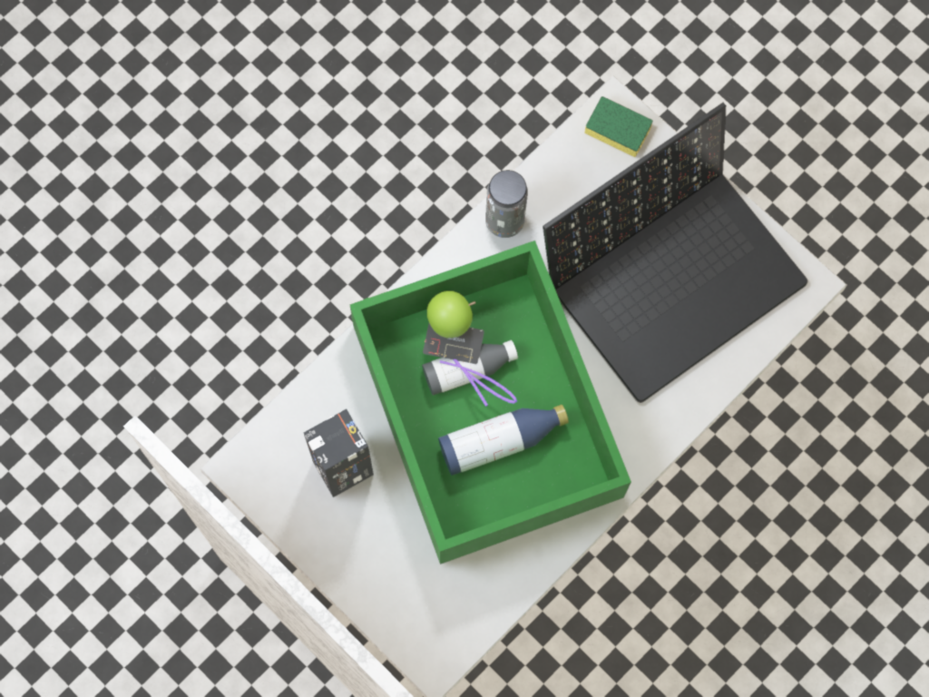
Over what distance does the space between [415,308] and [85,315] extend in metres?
0.99

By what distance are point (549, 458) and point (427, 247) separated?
91.9cm

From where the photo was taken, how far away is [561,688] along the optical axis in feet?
11.26

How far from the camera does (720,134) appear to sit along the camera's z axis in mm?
2849

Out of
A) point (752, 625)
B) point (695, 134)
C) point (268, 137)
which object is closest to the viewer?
point (695, 134)

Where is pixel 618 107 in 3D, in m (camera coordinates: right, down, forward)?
(0.248, -0.388, 2.977)

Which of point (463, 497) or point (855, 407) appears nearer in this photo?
point (463, 497)

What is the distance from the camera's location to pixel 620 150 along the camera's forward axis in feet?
9.79

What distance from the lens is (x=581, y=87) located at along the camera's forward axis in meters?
3.76

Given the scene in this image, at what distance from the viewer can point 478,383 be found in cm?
281.7

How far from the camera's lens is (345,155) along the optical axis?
12.190 ft

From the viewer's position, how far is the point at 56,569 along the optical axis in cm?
348.4

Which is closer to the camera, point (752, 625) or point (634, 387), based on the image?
point (634, 387)

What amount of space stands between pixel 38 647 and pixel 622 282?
134.3cm

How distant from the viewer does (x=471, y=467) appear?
2.81 metres

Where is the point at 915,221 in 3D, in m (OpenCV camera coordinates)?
(0.900, -0.252, 3.689)

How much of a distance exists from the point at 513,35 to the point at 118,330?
100.2 centimetres
